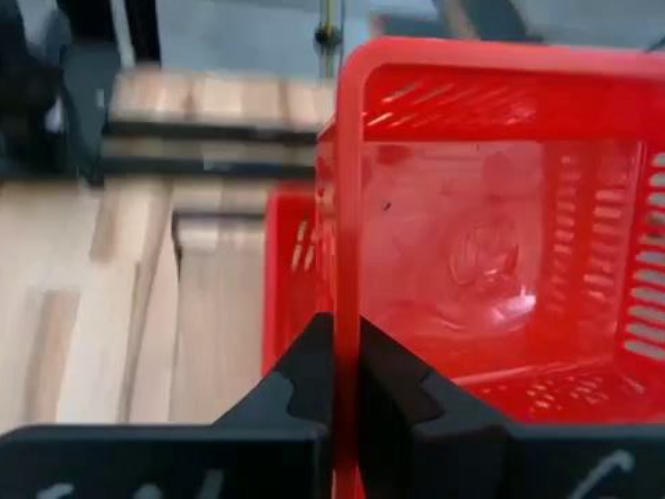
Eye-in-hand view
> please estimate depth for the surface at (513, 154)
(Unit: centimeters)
around 21.3 cm
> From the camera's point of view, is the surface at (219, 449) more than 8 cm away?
no
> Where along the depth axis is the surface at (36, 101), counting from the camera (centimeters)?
around 37.2 cm
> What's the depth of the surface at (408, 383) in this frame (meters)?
around 0.071 m
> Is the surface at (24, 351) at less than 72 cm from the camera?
yes
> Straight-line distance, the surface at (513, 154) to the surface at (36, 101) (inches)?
around 15.2 in
